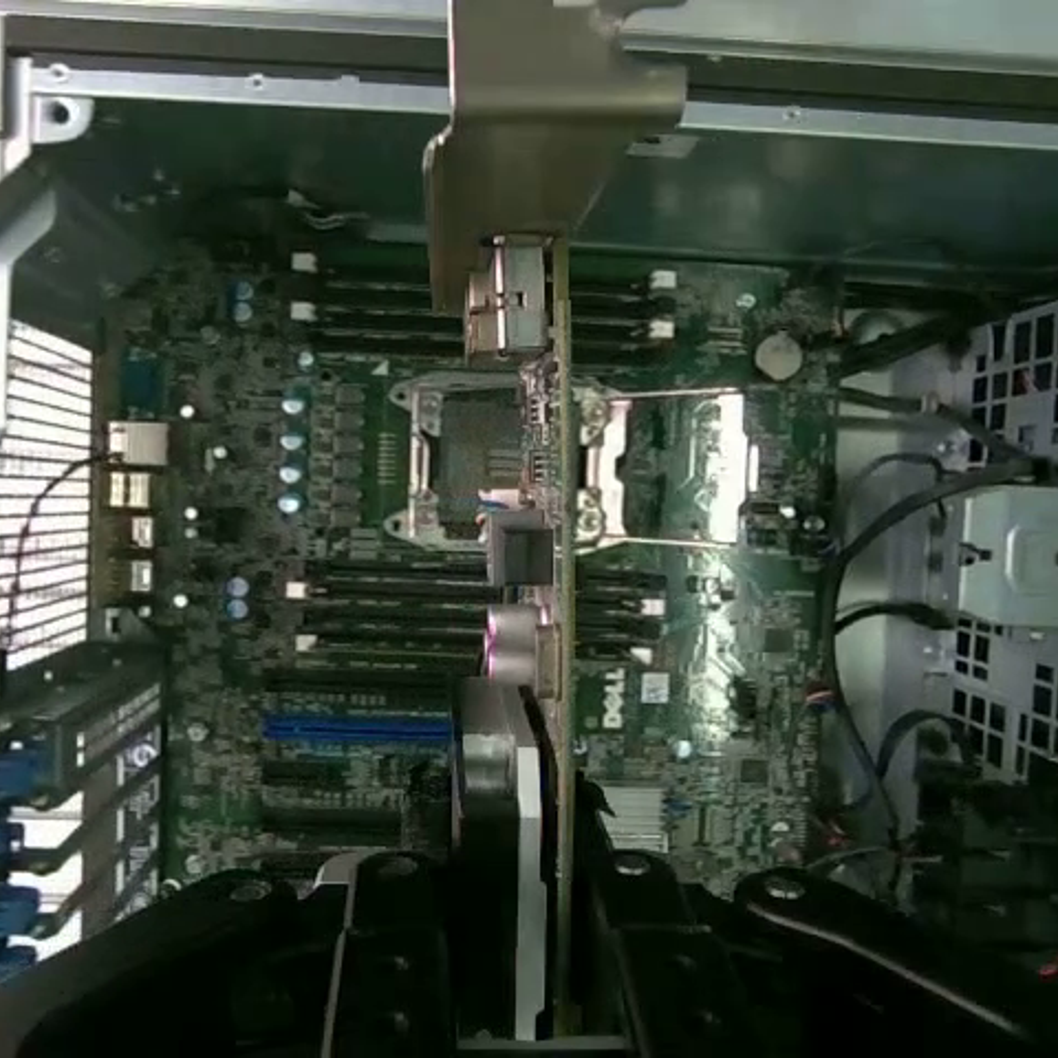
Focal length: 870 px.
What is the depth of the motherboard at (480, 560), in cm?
36.8
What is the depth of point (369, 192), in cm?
30.6
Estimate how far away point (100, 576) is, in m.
0.34
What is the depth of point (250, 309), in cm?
36.2
